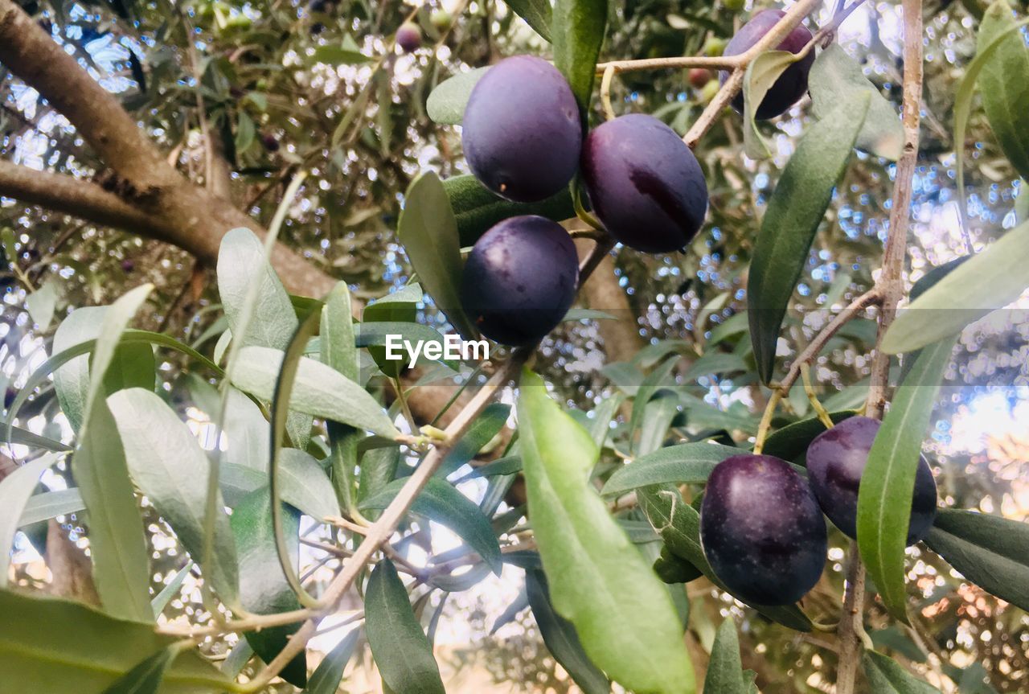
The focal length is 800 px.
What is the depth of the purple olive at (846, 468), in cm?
13.5
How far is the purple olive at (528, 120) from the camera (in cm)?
12.1
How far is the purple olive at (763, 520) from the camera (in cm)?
13.2
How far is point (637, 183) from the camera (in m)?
0.124
